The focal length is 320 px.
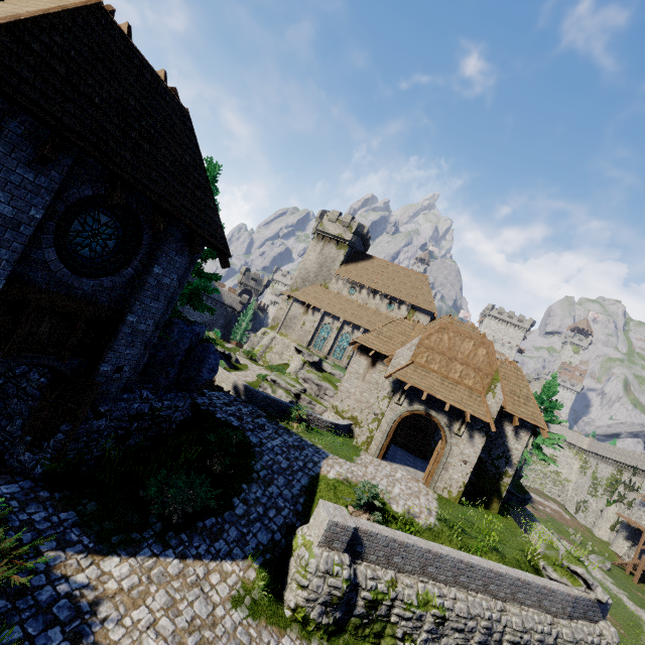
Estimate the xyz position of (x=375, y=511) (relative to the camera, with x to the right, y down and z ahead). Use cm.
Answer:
(199, 711, 1213)

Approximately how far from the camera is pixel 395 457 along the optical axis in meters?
21.5

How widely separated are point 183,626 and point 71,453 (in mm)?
4975

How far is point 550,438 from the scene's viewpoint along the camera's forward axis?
27625 mm

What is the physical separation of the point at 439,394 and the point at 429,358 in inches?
89.4

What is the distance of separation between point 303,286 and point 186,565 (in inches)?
1666

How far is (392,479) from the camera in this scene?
16516 mm

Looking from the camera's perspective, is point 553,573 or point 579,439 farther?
point 579,439

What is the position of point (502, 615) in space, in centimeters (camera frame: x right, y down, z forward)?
(659, 1073, 1182)

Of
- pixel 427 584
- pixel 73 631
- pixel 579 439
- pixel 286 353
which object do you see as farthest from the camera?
pixel 579 439

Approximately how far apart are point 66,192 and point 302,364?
32.2 meters

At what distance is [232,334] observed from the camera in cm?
6003

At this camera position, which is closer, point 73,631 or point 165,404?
point 73,631

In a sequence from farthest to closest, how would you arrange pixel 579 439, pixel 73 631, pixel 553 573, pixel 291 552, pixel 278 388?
pixel 579 439 > pixel 278 388 > pixel 553 573 > pixel 291 552 > pixel 73 631

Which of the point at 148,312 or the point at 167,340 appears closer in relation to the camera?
the point at 148,312

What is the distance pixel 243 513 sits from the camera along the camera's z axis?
34.6 feet

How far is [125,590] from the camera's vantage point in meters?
6.85

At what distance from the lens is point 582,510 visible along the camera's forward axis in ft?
214

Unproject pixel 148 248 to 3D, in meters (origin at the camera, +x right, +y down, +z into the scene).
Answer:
(-4.68, -2.00, 8.69)

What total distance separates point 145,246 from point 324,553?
10016mm

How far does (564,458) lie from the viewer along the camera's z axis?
73562 millimetres

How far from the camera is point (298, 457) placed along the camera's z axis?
1404 centimetres

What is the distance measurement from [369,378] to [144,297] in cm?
1704
